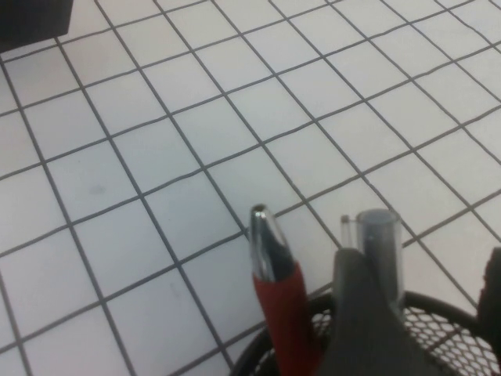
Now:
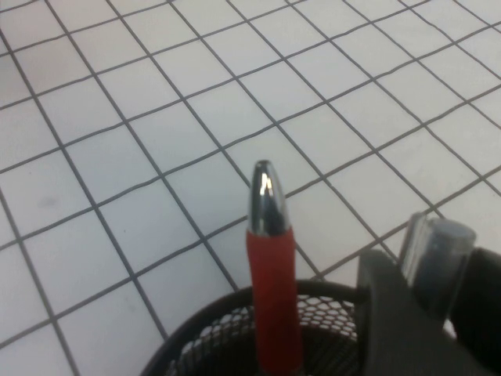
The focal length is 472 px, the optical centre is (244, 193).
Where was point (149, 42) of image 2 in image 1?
[192, 38]
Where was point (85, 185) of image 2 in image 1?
[131, 175]
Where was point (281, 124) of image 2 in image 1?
[320, 122]
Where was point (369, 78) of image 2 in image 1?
[407, 78]
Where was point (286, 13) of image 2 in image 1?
[325, 12]
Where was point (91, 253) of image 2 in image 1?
[137, 240]
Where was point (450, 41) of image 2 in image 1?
[488, 44]
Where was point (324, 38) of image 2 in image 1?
[363, 38]
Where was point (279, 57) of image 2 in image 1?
[318, 55]
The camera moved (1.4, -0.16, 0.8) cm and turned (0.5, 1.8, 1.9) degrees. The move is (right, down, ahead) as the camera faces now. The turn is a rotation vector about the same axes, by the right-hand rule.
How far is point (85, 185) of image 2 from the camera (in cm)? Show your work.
Match in image 1: (131, 175)
Lens distortion: small
Without the rotation = (131, 175) rotated by (-0.5, -1.8, -1.9) degrees = (115, 183)
Shift in x = 115 - 85 = 30 px
Pixels from centre = 115 - 244 = -129 px
Depth = (focal length * move right - pixels from centre * move ahead) / shift = (472 * 1.4 - (-129) * 0.8) / 30 = (660.8 - (-103.2)) / 30 = 764 / 30 = 25.5 cm
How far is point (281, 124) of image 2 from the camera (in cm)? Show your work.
Match in image 1: (320, 122)
Lens distortion: small
Without the rotation = (320, 122) rotated by (-0.5, -1.8, -1.9) degrees = (302, 124)
Shift in x = 302 - 281 = 21 px
Pixels from centre = 302 - 244 = 58 px
Depth = (focal length * move right - pixels from centre * move ahead) / shift = (472 * 1.4 - 58 * 0.8) / 21 = (660.8 - 46.4) / 21 = 614.4 / 21 = 29.3 cm
